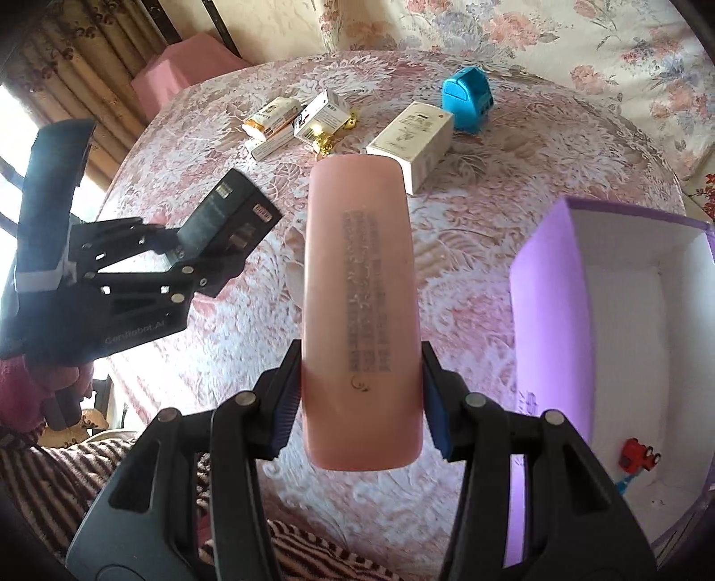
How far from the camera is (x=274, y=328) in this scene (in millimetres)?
271

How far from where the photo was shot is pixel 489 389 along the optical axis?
0.593 ft

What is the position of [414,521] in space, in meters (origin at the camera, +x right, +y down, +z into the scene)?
(0.042, 0.180, 0.154)

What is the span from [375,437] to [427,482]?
12.2 centimetres

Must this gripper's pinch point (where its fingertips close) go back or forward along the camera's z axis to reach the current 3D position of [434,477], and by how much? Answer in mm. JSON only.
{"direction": "forward", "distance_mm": 36}

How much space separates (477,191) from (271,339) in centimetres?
25.9

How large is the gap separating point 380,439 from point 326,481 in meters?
0.15

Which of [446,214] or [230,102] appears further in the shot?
[230,102]

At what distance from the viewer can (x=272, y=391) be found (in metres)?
0.08

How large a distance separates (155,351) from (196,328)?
0.311ft

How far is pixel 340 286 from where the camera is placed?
110 millimetres

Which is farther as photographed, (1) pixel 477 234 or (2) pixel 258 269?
(2) pixel 258 269

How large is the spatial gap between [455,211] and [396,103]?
0.22m

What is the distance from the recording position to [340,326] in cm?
10.6

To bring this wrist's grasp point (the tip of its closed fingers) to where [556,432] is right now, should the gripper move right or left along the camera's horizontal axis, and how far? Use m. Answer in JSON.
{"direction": "right", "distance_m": 0.058}

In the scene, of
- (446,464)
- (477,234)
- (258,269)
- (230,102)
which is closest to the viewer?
(446,464)

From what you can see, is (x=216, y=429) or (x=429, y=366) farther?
(x=429, y=366)

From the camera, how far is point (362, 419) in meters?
0.10

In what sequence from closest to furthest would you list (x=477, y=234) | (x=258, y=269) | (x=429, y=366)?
1. (x=429, y=366)
2. (x=477, y=234)
3. (x=258, y=269)

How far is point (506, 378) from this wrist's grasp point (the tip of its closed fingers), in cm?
12.4

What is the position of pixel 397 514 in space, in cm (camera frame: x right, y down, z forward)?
(3.0, 17.6, 16.0)

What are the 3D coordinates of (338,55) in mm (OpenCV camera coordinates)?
(-45, -511, 443)

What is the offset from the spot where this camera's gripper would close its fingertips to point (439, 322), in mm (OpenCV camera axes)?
(63, -9, 88)

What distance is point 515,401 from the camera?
0.17 metres

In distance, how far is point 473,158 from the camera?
0.27 m

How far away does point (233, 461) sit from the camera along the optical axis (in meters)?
0.05

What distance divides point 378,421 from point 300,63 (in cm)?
68.6
